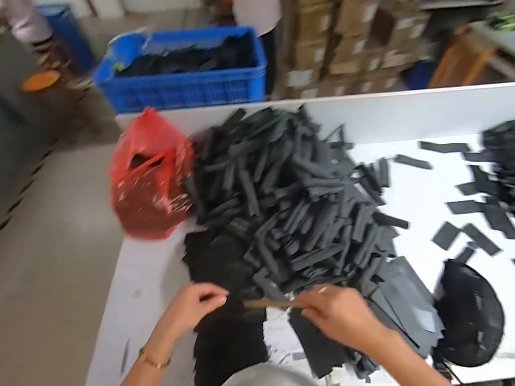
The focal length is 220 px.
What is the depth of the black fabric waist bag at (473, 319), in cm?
62.9
